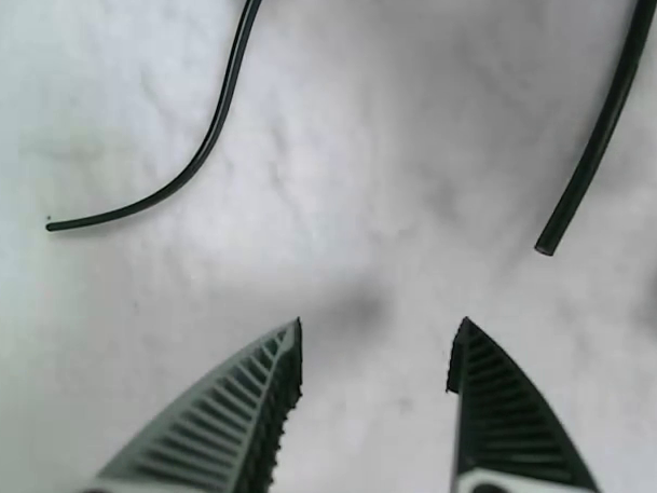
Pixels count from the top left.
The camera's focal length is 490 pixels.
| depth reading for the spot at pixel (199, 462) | 3.4 inches |
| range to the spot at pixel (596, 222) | 5.3 inches |
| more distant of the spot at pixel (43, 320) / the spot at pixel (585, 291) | the spot at pixel (43, 320) |
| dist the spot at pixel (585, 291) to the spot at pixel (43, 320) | 6.5 inches |
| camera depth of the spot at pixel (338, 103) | 5.6 inches |
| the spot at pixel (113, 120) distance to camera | 6.0 inches |
